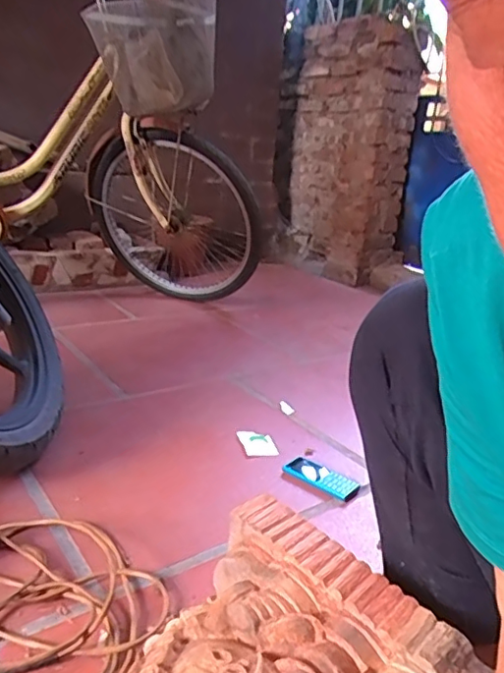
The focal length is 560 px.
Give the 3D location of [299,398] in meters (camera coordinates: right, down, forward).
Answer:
(0.108, 0.141, 1.268)

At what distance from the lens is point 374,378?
39.3 cm

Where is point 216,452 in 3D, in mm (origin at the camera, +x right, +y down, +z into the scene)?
(-63, 210, 1014)

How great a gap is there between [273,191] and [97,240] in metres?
0.99

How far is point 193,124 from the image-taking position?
5.312 feet

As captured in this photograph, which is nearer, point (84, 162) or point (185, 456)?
point (185, 456)

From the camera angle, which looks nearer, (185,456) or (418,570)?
(418,570)

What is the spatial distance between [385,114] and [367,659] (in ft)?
7.34

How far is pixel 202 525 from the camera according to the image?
0.81 meters

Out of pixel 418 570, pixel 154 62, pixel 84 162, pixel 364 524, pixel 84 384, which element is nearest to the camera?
pixel 418 570

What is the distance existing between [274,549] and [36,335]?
0.79m

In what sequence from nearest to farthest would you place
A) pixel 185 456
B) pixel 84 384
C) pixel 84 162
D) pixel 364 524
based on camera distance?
pixel 364 524 < pixel 185 456 < pixel 84 384 < pixel 84 162

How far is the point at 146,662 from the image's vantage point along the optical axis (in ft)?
1.26

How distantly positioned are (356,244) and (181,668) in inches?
87.32

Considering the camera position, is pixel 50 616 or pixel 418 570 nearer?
pixel 418 570

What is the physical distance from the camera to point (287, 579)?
0.42m

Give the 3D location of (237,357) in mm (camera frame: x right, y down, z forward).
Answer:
(-39, 56, 1510)

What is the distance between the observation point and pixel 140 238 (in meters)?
2.18

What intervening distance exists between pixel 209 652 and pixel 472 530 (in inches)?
7.56

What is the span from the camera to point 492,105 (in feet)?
0.30

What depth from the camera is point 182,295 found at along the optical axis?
206.6 cm

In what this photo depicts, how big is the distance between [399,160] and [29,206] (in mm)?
1473

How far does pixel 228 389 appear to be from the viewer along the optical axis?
1.30 m
